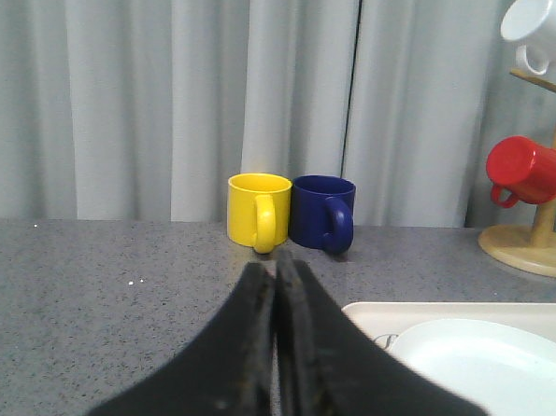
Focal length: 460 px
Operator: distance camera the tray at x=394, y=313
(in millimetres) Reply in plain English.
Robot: 483 mm from the camera.
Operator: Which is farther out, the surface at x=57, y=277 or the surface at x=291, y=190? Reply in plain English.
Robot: The surface at x=291, y=190, by depth.
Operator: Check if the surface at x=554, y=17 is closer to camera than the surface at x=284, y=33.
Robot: yep
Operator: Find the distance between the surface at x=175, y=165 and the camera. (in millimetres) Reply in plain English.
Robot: I'd estimate 675 mm.
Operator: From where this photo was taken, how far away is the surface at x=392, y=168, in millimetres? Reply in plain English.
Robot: The surface at x=392, y=168 sits about 709 mm away.
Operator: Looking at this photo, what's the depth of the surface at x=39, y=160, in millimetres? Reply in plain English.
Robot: It's 690 mm away.
